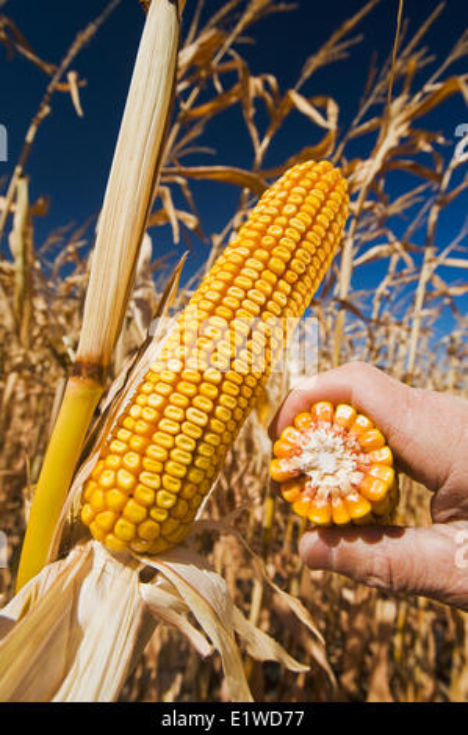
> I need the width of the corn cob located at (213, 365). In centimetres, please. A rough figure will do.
~5 cm
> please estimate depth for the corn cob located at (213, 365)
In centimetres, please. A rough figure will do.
~20 cm
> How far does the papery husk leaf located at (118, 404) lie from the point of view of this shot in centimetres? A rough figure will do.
~19 cm
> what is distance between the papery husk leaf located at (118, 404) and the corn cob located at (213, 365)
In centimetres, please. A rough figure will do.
~4 cm
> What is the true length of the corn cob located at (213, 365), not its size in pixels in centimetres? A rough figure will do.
~18 cm
